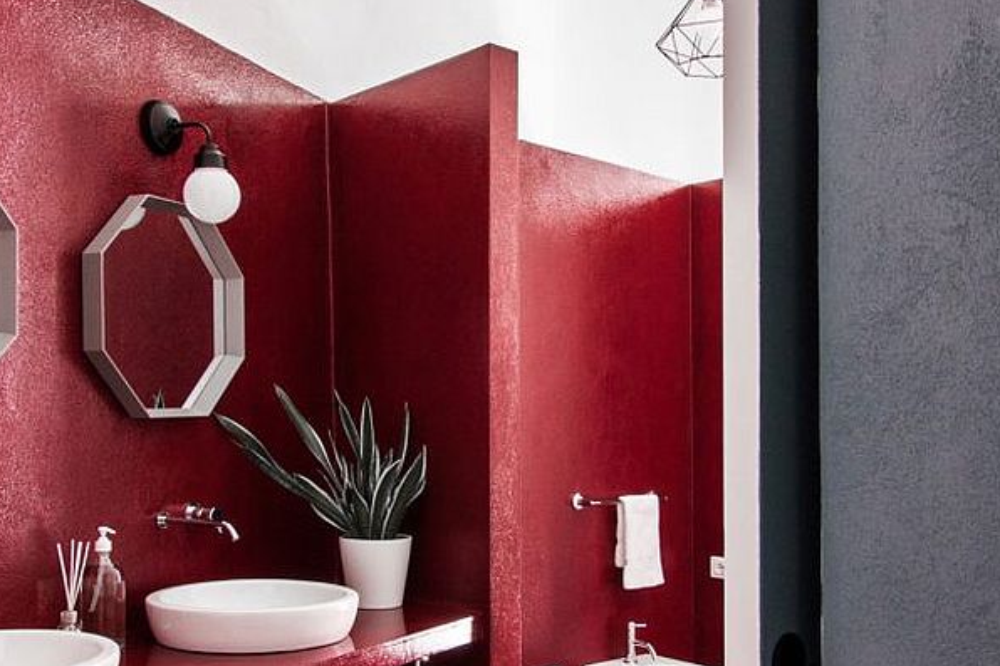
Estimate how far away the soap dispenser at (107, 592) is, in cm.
236.9
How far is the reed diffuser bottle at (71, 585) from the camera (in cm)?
240.2
